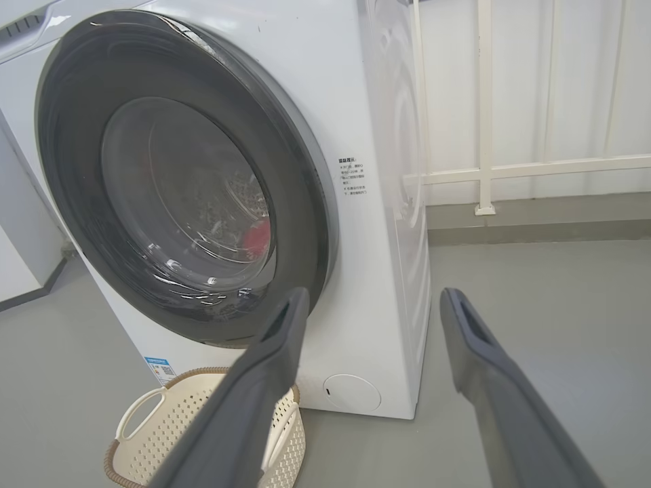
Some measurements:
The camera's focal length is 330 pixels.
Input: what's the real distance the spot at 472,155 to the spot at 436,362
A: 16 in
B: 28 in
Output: B
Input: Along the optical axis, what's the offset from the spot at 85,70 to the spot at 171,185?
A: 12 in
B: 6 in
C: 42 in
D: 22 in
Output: B
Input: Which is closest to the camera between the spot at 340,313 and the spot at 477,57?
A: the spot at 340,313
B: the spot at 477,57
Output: A
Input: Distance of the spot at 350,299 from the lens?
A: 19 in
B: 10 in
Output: A
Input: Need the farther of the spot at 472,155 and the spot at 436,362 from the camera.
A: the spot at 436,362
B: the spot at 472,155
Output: B
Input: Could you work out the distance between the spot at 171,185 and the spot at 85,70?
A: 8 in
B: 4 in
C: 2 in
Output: A
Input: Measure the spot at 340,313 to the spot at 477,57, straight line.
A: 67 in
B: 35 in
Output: B
